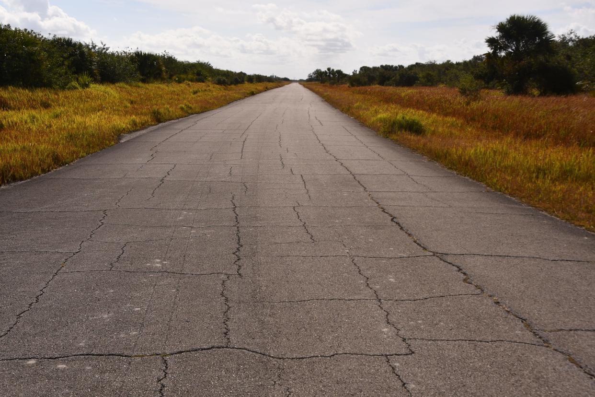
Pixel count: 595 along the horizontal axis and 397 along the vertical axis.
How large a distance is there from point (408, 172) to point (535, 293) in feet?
18.2

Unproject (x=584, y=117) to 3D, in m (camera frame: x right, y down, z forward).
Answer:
(8.36, -2.35, 13.27)

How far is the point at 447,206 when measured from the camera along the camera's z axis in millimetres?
6801

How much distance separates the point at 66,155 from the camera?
10.1 meters

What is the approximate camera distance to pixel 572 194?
6.98 metres

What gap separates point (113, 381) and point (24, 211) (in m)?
4.58

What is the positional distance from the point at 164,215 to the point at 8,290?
242 cm

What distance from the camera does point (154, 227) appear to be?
5625 millimetres

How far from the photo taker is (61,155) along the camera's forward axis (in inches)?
390

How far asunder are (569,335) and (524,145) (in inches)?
359

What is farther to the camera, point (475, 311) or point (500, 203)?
point (500, 203)

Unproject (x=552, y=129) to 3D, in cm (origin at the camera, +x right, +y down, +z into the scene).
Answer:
(718, -195, 1285)

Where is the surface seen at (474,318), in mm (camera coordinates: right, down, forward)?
(1357, 916, 3494)

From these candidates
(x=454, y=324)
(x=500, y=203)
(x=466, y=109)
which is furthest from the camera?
(x=466, y=109)

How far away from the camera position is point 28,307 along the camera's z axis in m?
3.58

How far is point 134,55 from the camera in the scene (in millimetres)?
41062

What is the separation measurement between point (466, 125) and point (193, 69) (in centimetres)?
5548

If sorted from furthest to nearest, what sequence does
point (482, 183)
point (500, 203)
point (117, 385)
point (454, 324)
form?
point (482, 183)
point (500, 203)
point (454, 324)
point (117, 385)

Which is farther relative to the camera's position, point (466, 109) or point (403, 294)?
point (466, 109)

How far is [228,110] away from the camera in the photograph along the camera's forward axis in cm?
2602

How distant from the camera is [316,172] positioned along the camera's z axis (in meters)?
9.16

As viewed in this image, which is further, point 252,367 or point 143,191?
point 143,191

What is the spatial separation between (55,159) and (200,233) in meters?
5.95
